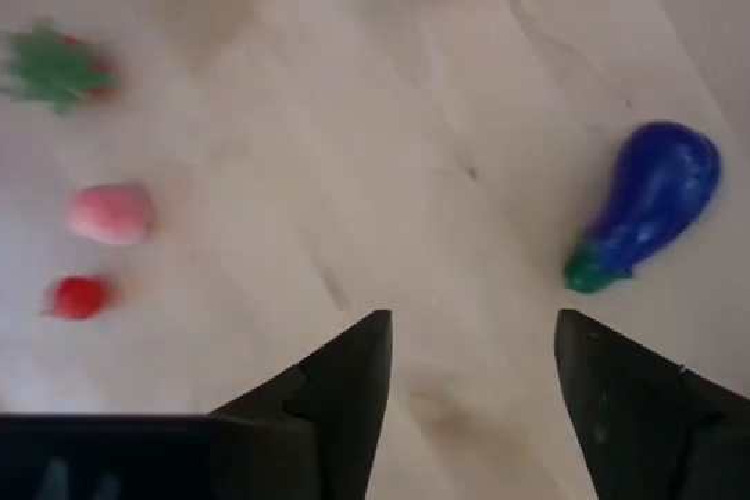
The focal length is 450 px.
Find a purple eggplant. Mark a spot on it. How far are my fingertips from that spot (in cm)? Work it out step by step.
Where the fingertips would meet: at (477, 333), depth ≈ 11.0 cm
Purple eggplant: at (647, 202), depth ≈ 15.5 cm
Ahead = object depth - fingertip depth = 15.5 - 11.0 = 4.5 cm
Right of the fingertips ≈ 6.3 cm
Down from the fingertips ≈ -3.7 cm
Total distance = √(ahead² + right² + down²) = √(4.5² + 6.3² + (-3.7)²) = 8.6 cm
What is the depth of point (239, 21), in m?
0.207
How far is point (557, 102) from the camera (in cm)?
18.4
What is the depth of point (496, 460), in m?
0.219
